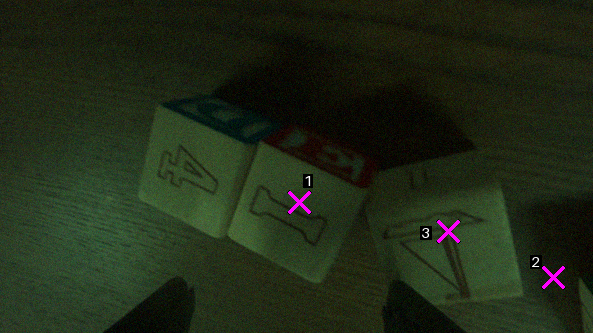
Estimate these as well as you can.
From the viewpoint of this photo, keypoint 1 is 10 cm away.
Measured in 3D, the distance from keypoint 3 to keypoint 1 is 4 cm.
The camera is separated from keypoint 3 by 9 cm.
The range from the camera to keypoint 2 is 12 cm.
